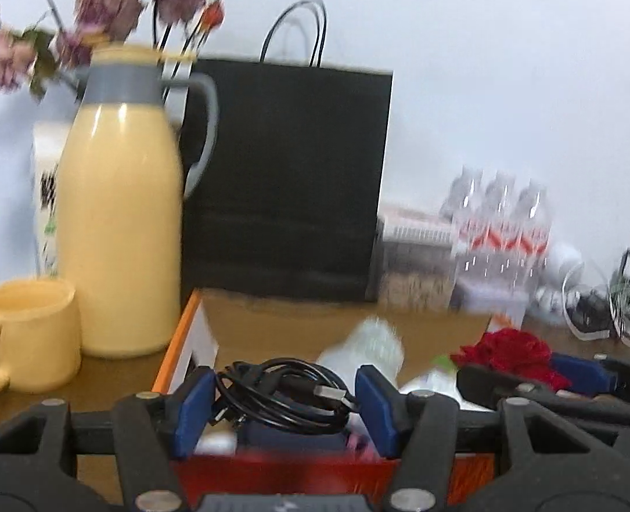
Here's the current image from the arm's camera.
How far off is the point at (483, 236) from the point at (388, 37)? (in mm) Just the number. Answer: 337
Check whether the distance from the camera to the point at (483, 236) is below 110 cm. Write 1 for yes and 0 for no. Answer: 1
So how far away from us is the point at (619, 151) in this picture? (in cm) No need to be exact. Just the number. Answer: 67
